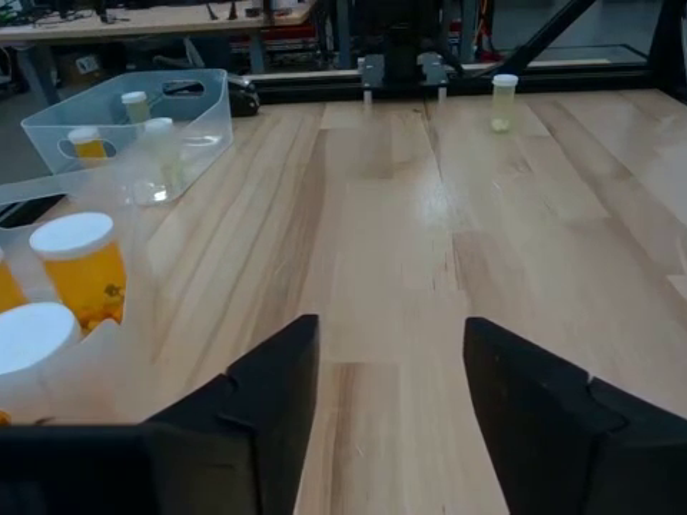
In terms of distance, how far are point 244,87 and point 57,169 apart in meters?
0.289

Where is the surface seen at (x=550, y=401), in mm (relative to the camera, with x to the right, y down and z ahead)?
(31, 22, 68)

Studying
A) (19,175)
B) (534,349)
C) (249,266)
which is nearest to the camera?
(534,349)

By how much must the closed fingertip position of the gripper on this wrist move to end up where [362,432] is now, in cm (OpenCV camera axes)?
(-0.4, 7.0, 12.9)

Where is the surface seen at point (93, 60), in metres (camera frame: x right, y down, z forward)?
(-1.901, -1.500, 3.579)

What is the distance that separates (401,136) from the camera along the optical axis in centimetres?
55.7

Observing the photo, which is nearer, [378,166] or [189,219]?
[189,219]

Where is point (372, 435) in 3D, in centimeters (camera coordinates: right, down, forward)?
(1.5, 9.1, 23.6)

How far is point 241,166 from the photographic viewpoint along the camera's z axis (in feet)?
1.697

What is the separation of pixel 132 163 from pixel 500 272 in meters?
0.339

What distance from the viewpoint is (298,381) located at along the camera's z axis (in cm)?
8.1

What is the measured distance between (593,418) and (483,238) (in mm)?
320

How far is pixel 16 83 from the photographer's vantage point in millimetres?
3992

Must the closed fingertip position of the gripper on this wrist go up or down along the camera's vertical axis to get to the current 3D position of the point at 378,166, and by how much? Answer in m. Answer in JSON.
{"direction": "up", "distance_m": 0.116}

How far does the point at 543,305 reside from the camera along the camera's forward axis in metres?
0.301

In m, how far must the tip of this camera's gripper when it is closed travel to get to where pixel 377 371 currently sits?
0.167

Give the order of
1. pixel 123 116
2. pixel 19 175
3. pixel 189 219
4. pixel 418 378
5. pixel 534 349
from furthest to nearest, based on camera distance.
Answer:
1. pixel 19 175
2. pixel 123 116
3. pixel 189 219
4. pixel 418 378
5. pixel 534 349

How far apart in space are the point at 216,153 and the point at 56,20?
2.624 metres

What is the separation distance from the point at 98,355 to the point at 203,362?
75 millimetres

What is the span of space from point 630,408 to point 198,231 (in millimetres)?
387

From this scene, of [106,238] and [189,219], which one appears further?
[189,219]

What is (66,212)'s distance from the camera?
457 millimetres

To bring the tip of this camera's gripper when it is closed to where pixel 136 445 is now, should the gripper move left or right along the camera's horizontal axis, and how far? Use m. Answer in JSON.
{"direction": "left", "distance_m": 0.029}

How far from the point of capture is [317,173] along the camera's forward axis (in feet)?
1.605

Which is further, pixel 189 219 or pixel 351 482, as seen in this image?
pixel 189 219

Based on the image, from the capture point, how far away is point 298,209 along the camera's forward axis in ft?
1.404

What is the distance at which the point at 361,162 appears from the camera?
0.502 metres
